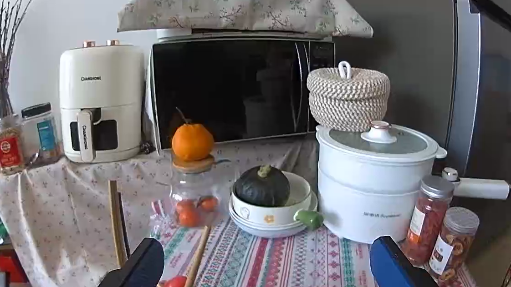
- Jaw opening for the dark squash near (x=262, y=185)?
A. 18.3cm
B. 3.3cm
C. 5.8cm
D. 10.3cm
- D.
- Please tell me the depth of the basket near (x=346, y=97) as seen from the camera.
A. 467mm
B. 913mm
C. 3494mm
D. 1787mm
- A.
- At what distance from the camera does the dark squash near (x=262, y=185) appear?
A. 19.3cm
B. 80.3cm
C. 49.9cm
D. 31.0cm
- C.
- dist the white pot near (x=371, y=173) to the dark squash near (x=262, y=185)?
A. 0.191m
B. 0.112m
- A.
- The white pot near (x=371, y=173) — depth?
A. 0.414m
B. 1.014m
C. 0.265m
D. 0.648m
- A.
